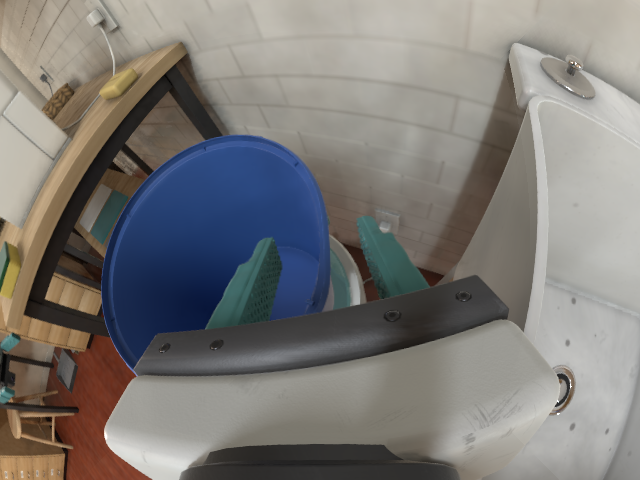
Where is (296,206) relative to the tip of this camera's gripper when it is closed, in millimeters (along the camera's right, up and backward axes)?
(-29, 46, -160)

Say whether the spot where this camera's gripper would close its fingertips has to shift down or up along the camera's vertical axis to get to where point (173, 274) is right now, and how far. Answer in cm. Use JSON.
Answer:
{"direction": "down", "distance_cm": 5.0}

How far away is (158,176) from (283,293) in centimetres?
28.6

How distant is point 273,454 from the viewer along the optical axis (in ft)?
0.107

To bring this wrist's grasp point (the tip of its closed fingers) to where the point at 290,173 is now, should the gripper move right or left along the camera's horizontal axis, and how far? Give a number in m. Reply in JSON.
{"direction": "left", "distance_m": 0.030}

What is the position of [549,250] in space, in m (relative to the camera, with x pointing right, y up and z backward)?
(0.346, -0.016, -0.300)

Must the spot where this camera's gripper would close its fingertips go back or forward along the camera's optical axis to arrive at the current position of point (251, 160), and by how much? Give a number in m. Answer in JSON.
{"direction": "forward", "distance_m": 0.121}

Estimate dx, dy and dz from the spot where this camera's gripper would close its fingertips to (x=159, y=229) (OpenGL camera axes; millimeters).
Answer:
(-227, 17, -148)

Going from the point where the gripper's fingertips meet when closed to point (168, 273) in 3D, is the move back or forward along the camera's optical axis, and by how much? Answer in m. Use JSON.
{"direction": "forward", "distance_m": 0.169}

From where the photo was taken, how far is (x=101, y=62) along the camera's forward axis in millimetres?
469

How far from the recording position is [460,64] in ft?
0.844

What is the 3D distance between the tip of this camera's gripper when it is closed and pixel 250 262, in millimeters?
55

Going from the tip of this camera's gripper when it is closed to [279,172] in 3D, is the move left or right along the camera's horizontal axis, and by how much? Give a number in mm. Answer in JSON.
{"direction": "left", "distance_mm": 45}

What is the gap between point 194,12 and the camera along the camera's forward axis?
11.83 inches

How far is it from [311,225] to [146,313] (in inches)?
9.79

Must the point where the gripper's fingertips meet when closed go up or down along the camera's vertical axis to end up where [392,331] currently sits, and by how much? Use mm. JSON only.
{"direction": "down", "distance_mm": 20}

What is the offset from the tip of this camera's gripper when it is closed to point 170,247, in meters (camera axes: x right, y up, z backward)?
(-0.222, -0.009, -0.172)

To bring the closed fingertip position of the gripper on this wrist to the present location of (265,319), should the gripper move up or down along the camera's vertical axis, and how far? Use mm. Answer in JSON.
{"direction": "down", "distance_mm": 38}

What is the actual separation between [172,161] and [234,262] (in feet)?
0.781

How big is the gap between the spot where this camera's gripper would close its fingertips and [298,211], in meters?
0.176
